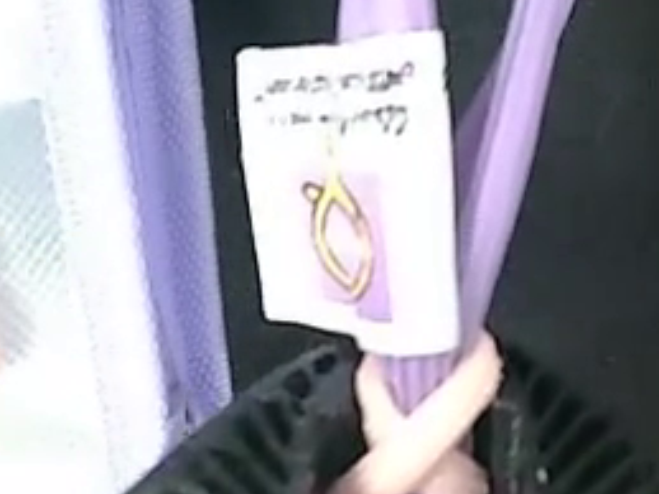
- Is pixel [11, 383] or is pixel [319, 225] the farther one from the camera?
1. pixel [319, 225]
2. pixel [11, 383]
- 2. pixel [11, 383]
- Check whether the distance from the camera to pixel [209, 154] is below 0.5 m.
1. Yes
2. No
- 1. Yes
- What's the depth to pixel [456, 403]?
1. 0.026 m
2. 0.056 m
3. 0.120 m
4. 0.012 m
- 3. 0.120 m
